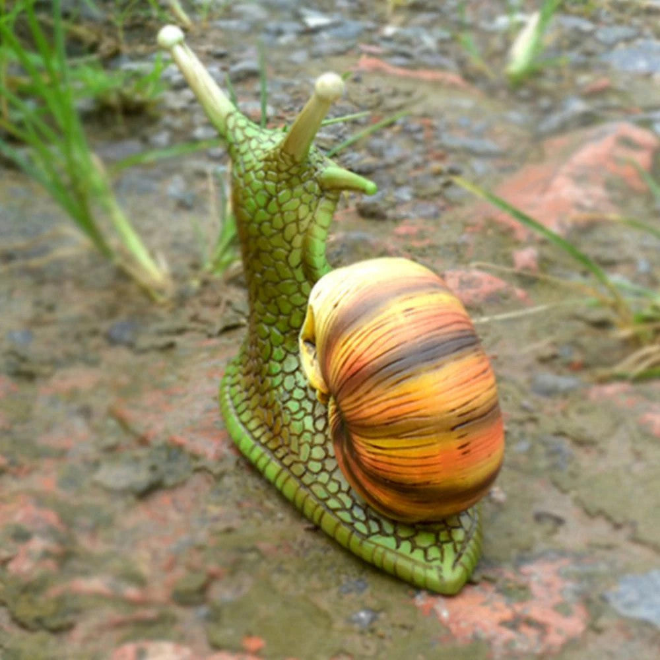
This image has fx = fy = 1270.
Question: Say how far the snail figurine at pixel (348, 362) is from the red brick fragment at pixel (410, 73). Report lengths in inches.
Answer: 6.1 inches

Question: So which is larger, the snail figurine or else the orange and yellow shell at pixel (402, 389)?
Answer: the snail figurine

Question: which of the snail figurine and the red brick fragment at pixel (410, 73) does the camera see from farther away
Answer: the red brick fragment

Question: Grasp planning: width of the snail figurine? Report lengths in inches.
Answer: 2.5 inches

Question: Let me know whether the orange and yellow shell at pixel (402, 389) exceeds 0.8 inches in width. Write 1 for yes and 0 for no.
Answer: 1

